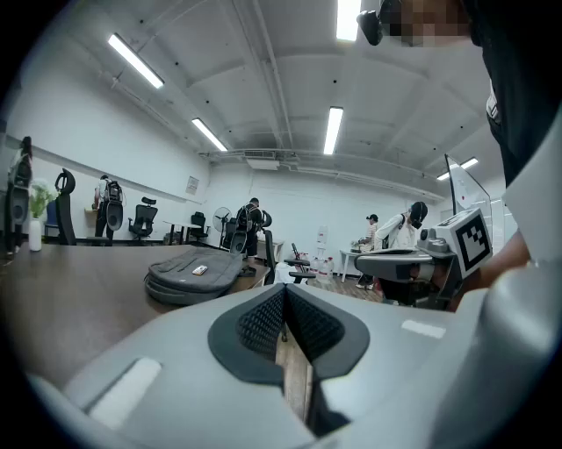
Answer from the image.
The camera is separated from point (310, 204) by 3.743 m.
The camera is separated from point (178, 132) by 2.531 m.
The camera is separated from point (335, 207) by 3.614 m.
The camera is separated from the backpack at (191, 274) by 0.458 m.
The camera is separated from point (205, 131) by 2.206 m.
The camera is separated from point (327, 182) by 3.754 m.
